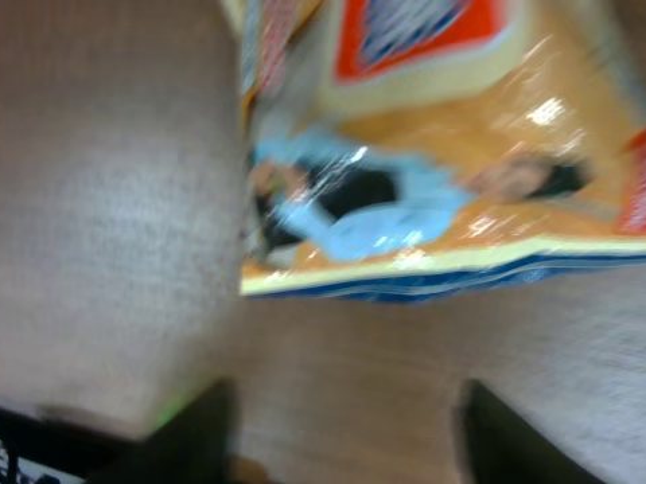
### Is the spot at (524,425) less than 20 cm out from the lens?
Yes

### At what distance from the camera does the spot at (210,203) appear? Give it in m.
0.199 m

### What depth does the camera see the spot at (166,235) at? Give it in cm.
21.8 cm

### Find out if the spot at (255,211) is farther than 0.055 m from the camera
Yes

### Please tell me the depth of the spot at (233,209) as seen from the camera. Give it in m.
0.196 m

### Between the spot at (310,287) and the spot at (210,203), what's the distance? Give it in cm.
7.9 cm

